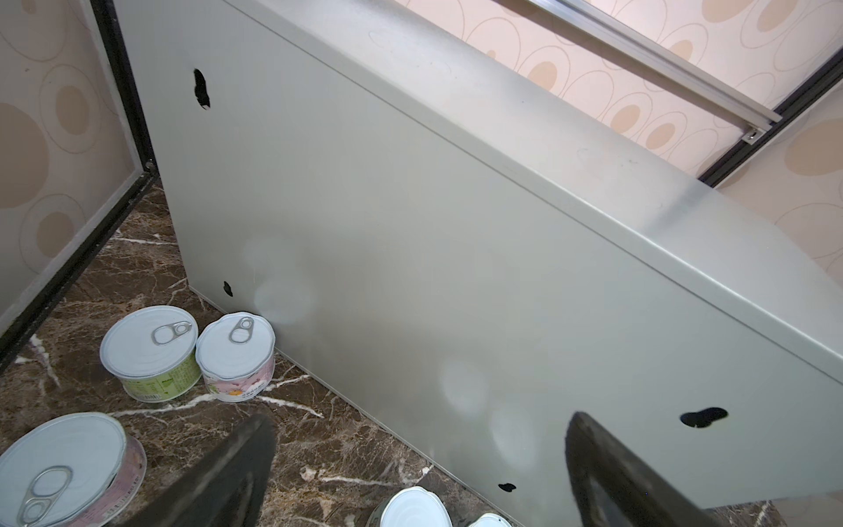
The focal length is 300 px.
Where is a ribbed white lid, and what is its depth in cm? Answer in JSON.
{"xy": [414, 507], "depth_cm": 28.8}
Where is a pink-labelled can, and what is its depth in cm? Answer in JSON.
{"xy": [235, 344], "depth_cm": 32.3}
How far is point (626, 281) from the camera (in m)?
0.15
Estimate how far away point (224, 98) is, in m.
0.20
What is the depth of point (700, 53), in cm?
55.4
